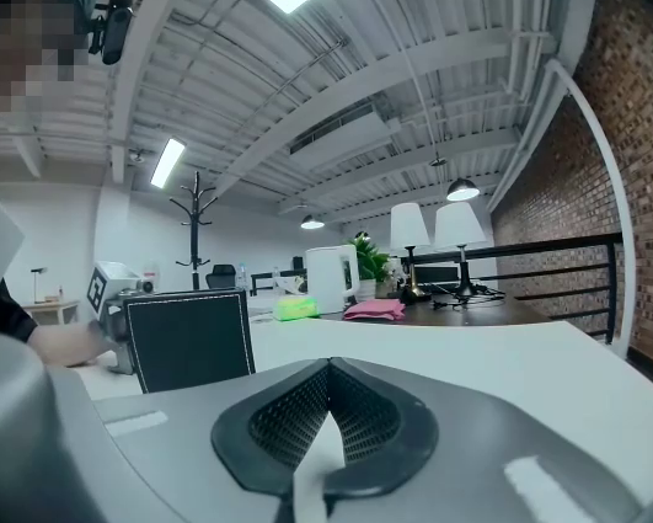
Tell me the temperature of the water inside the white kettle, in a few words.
Can't tell from the photo.

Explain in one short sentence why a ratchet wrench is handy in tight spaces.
It turns a fastener with short back-and-forth strokes without being lifted off.

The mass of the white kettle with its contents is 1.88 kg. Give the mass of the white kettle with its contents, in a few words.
1.88 kg

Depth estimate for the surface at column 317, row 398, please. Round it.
9 cm

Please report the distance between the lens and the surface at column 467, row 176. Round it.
382 cm

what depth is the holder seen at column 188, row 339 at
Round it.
11 cm

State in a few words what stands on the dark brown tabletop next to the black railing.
Two lamps with white shades

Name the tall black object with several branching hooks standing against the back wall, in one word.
Coatrack

